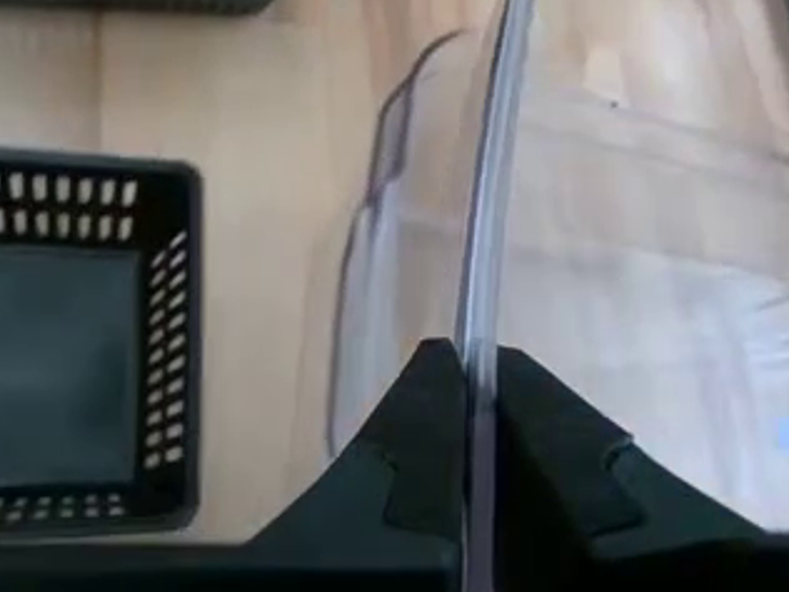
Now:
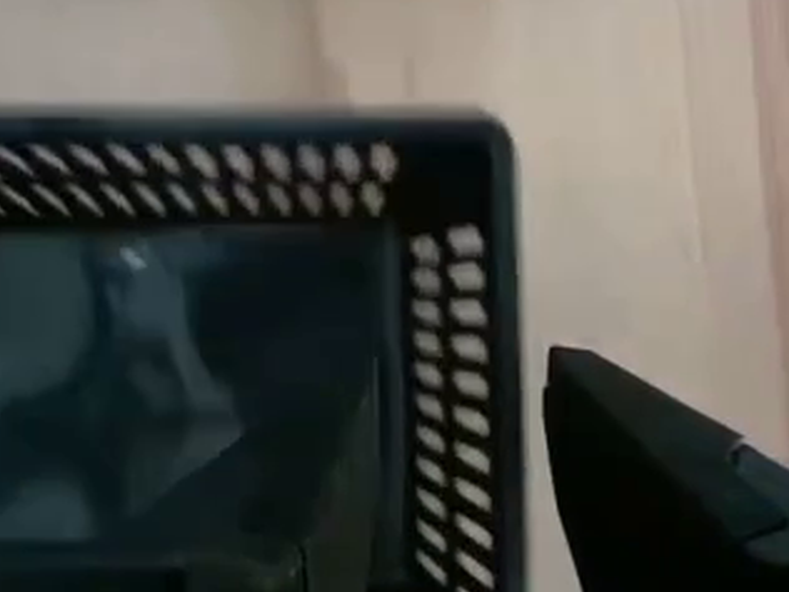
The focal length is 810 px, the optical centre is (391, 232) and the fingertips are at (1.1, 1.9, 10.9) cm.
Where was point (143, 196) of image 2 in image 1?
out of view
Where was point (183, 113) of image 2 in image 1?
[10, 150]
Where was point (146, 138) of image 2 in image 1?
out of view
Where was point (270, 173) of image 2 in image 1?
[56, 197]
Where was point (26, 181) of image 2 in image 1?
out of view
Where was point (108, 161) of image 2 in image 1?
out of view
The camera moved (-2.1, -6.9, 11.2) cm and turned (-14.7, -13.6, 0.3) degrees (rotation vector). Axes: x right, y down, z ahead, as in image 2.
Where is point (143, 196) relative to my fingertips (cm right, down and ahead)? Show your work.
Match in image 1: out of view, so can't triangulate
Depth ≈ 17.2 cm
Right of the camera = (x - centre x) * depth / focal length = (143 - 391) * 17.2 / 810 = -5.3 cm
Down from the camera = (y - centre y) * depth / focal length = (196 - 232) * 17.2 / 810 = -0.8 cm
Offset = (right, down, depth) - fingertips = (-5.3, -0.8, 17.2) - (1.1, 1.9, 10.9) = (-6.4, -2.7, 6.3) cm
If I closed now, would that point be between the fingertips? no
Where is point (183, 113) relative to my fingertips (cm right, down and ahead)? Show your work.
Match in image 1: (10, 150)
Lens distortion: small
Corrected for the turn = (10, 150) rotated by (14.7, 13.6, -0.3) degrees = (210, -54)
Shift in y = -54 - 113 = -167 px
Pixels from centre = -54 - 232 = -286 px
Depth = (focal length * move down - pixels from centre * move ahead) / shift = (810 * (-6.9) - (-286) * 11.2) / (-167) = (-5589 - (-3203.2)) / (-167) = -2385.8 / (-167) = 14.3 cm
Right of the camera = (x - centre x) * depth / focal length = (183 - 391) * 14.3 / 810 = -3.7 cm
Down from the camera = (y - centre y) * depth / focal length = (113 - 232) * 14.3 / 810 = -2.1 cm
Offset = (right, down, depth) - fingertips = (-3.7, -2.1, 14.3) - (1.1, 1.9, 10.9) = (-4.8, -4.0, 3.4) cm
If I closed now, would that point be between the fingertips? no
